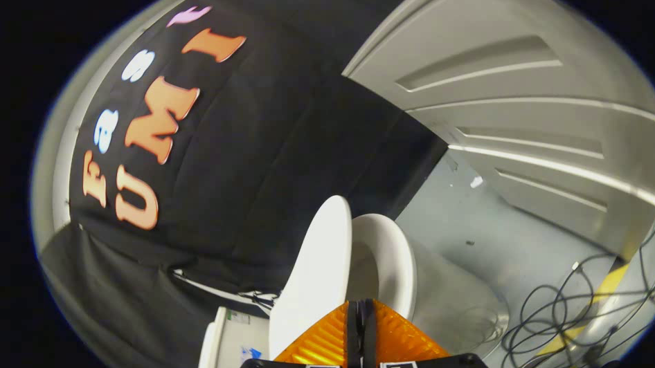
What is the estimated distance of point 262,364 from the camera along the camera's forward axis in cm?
5.8

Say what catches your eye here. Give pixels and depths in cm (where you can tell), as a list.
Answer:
- white door (534, 114)
- white lid (319, 265)
- grey floor (500, 231)
- tank (226, 352): 39.6 cm
- seat (395, 263)

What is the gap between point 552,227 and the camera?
26.9 cm

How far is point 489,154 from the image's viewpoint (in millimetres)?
245

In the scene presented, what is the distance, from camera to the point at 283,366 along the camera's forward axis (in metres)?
0.058

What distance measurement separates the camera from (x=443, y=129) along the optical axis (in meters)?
0.291

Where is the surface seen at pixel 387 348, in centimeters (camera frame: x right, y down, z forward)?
(2.5, 8.5, 7.4)

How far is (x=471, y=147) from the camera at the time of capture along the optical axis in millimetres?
283

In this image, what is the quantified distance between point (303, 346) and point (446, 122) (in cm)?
30.9

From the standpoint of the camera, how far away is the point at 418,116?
30.1cm

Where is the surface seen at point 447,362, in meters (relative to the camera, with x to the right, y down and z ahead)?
(0.043, 0.076, 0.050)

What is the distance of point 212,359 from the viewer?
0.346 meters
